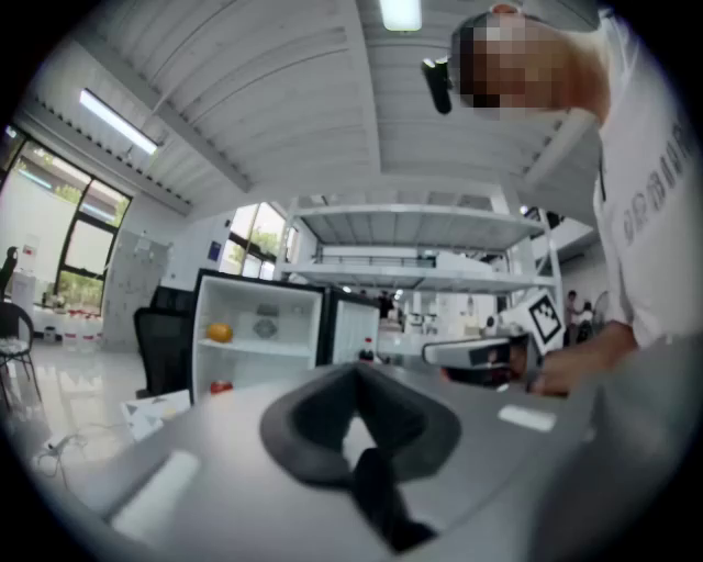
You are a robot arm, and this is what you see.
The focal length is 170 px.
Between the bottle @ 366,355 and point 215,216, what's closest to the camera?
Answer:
The bottle @ 366,355
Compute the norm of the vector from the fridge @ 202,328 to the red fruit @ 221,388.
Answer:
19.4cm
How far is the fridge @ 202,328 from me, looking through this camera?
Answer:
40.1cm
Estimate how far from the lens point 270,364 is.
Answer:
59.9cm
